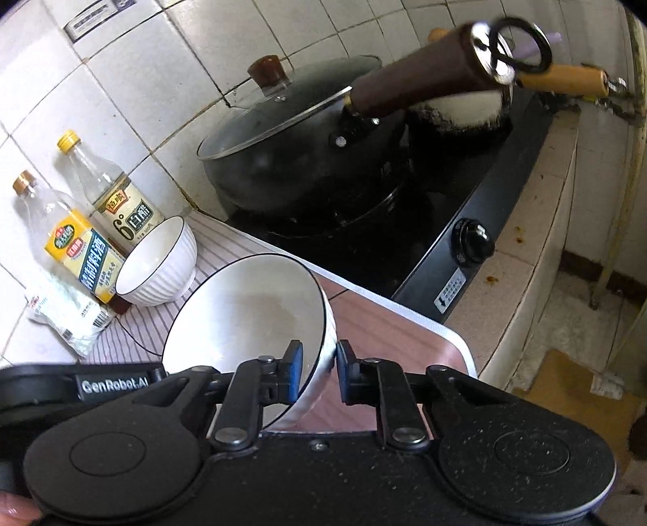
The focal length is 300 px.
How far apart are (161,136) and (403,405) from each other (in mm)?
492

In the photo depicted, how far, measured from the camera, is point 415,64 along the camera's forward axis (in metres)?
0.12

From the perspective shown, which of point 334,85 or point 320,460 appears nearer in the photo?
point 320,460

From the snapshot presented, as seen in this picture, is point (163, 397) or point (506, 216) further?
point (506, 216)

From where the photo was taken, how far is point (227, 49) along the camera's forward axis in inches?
15.25

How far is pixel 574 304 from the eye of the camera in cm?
76.6

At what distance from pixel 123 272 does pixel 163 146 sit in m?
0.21

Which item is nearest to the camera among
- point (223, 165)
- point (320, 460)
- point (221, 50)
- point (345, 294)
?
point (320, 460)

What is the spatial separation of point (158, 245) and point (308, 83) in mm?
273

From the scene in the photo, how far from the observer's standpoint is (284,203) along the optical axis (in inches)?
11.97

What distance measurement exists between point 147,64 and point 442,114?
446 millimetres

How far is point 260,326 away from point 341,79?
0.791 feet

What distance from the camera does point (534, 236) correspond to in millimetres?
340

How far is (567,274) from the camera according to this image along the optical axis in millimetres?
835

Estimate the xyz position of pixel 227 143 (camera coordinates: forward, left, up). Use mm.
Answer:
(279, 95, 138)

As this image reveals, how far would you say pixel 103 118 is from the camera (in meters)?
0.32

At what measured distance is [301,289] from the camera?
156 mm

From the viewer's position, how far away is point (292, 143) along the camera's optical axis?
0.815 ft

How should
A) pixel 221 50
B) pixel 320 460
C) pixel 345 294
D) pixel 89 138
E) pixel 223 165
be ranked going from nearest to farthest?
pixel 320 460 < pixel 345 294 < pixel 223 165 < pixel 89 138 < pixel 221 50

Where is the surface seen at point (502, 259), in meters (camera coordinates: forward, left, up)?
(0.346, -0.245, 0.024)

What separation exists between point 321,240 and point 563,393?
2.895 ft

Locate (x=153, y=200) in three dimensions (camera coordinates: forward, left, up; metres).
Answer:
(0.422, 0.267, 0.125)

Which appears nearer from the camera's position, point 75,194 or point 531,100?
point 75,194
